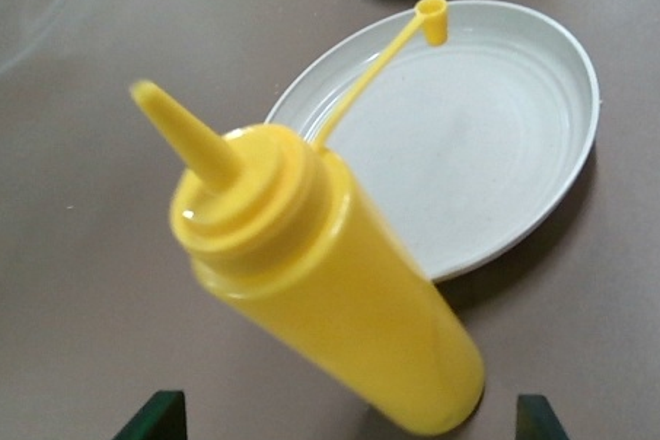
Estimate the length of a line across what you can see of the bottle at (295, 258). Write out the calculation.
True size: about 4.4 cm
Edge pixels: (252, 321), (353, 176)
Apparent size = sqrt((353 - 252)^2 + (321 - 176)^2) = 177 px
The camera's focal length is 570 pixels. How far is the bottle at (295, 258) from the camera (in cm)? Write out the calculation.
Distance = focal length * true size / apparent size = 570 * 4.4 / 177 = 14.2 cm
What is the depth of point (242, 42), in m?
0.472
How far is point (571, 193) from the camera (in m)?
0.275
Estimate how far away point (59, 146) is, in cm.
48.8
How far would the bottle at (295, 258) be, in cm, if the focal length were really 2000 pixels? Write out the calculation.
Distance = focal length * true size / apparent size = 2000 * 4.4 / 177 = 49.7 cm
